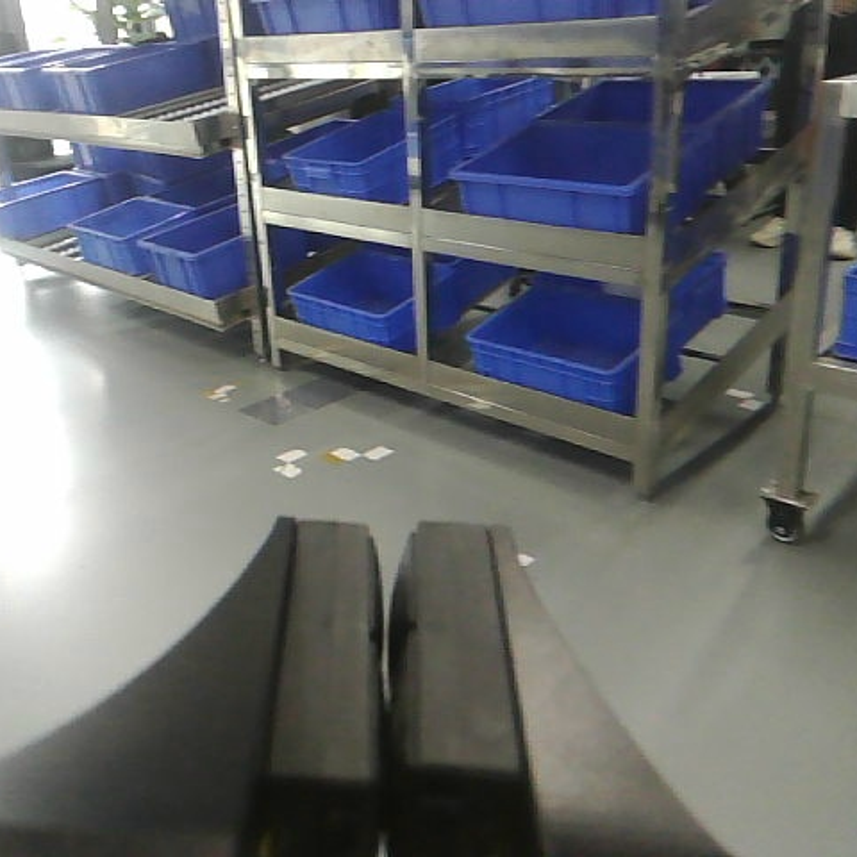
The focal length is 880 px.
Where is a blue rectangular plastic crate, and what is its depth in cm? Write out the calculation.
Location: (104, 249)
Endpoints: (85, 257), (193, 214)
Span in pixels = √((193 − 85)² + (257 − 214)²) = 116 px
Actual span ≈ 43.1 cm
Depth = focal length × actual span ÷ span in pixels = 880 × 43.1 ÷ 116 = 327.0 cm
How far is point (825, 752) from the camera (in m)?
1.23
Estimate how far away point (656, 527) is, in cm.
178.3
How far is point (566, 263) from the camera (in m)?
1.85
